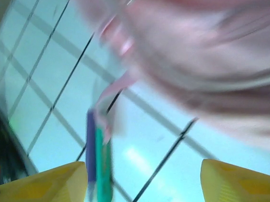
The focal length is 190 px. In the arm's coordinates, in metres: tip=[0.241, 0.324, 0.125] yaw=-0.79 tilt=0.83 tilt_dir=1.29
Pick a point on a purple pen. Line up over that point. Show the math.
Purple pen: pixel (91, 147)
Where the gripper would land: (195, 157)
Error right in the picture ≈ -0.132 m
Error up in the picture ≈ 0.012 m
Picture right, in the arm's axes = (cos(yaw), sin(yaw)) = (cos(-0.79), sin(-0.79)) = (0.704, -0.710)
Picture up, in the arm's axes = (-sin(yaw), cos(yaw)) = (0.710, 0.704)
Move = error right · picture right + error up · picture up = -0.132 · (0.704, -0.710) + 0.012 · (0.710, 0.704) = (-0.084, 0.102) m
Goal = tip + move = (0.241, 0.324) + (-0.084, 0.102) = (0.157, 0.426) m
Distance to move = √((-0.084)² + 0.102²) = 0.132 m
Lined up to begin with (within 0.02 m)? 0.132 ≥ 0.02, so no
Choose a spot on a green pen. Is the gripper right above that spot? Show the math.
Green pen: pixel (103, 170)
Where the gripper would land: (195, 157)
Error right in the picture ≈ -0.113 m
Error up in the picture ≈ -0.017 m
Picture right, in the arm's axes = (cos(yaw), sin(yaw)) = (cos(-0.79), sin(-0.79)) = (0.704, -0.710)
Picture up, in the arm's axes = (-sin(yaw), cos(yaw)) = (0.710, 0.704)
Move = error right · picture right + error up · picture up = -0.113 · (0.704, -0.710) + (-0.017) · (0.710, 0.704) = (-0.092, 0.068) m
Goal = tip + move = (0.241, 0.324) + (-0.092, 0.068) = (0.149, 0.392) m
Distance to move = √((-0.092)² + 0.068²) = 0.114 m
Lined up (within 0.02 m)? 0.114 ≥ 0.02, so no
